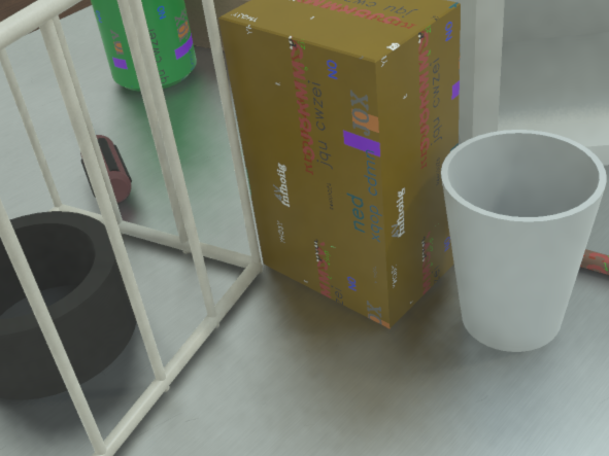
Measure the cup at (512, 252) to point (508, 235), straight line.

11 mm

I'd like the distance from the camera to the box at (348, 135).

362 mm

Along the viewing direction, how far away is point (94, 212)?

536 mm

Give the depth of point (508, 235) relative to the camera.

346 mm

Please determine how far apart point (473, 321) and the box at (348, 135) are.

119 mm

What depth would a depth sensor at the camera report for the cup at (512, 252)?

353 mm

